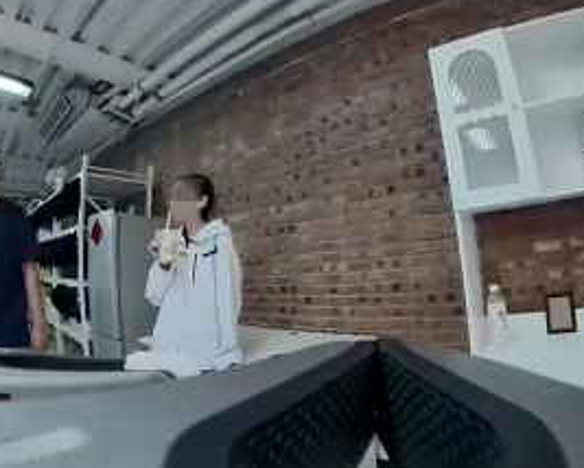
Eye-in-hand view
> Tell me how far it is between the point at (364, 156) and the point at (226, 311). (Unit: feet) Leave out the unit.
3.2
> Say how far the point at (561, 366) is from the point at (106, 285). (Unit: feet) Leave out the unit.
8.2
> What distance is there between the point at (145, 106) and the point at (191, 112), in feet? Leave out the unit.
1.5
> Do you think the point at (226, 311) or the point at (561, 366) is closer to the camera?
point at (561, 366)
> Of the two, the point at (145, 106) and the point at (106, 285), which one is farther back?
point at (145, 106)
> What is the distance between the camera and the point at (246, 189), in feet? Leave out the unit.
7.3
